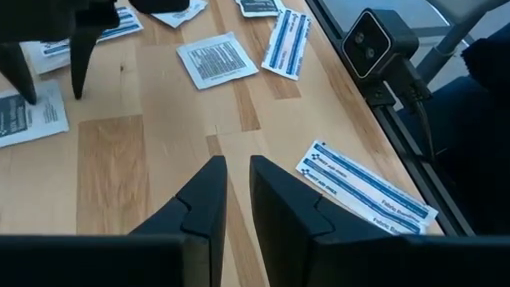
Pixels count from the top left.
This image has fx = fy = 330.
Which side of the blue-printed strip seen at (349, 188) is its far side from the gripper, left or right, as the camera sees it?
Answer:
Right
Sweeping upward from the bottom border of the picture, would the narrow white strip packet seen at (289, 37) be reached before the blue-printed strip?
Answer:
No
Say someone nudges the blue-printed strip straight away from the middle of the picture. Would it slide left or right?
Answer:
Right
